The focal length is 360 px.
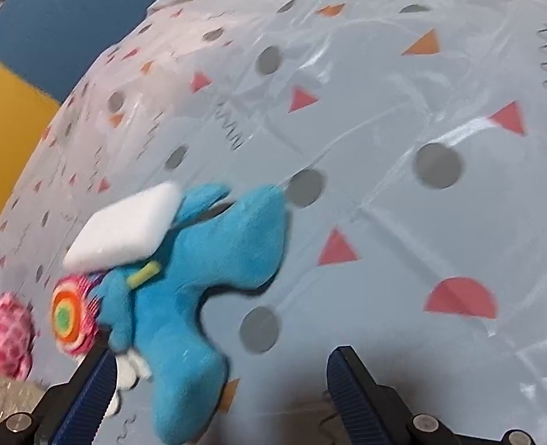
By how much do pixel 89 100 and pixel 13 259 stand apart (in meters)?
0.340

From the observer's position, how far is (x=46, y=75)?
683 millimetres

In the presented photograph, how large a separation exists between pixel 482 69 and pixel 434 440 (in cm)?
23.4

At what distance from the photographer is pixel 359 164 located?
0.229m

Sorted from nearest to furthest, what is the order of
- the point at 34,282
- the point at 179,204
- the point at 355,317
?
the point at 355,317 < the point at 179,204 < the point at 34,282

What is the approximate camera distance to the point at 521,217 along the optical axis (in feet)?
0.510

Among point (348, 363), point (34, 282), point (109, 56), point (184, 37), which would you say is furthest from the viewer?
point (109, 56)

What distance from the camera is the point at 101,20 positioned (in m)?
0.682

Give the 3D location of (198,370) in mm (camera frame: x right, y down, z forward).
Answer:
(-42, 85, 190)

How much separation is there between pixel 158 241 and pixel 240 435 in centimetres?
12.9

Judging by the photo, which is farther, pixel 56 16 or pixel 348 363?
pixel 56 16

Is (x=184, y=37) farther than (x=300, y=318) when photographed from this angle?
Yes

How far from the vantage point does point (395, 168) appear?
21.3 cm

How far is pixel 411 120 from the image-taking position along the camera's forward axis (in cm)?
21.9

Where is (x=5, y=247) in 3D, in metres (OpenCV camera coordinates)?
(-0.532, 0.041, 0.565)

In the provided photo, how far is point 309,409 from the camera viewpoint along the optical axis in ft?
0.570

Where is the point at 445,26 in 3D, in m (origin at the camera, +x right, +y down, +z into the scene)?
(0.144, -0.159, 0.233)

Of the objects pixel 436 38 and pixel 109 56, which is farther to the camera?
pixel 109 56

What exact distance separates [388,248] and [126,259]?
0.512ft

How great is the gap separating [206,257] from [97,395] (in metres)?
0.129

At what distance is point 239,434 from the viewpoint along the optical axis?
0.187 metres

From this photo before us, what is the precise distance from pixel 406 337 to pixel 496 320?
4.8cm

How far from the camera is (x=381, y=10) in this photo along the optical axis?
0.278 metres
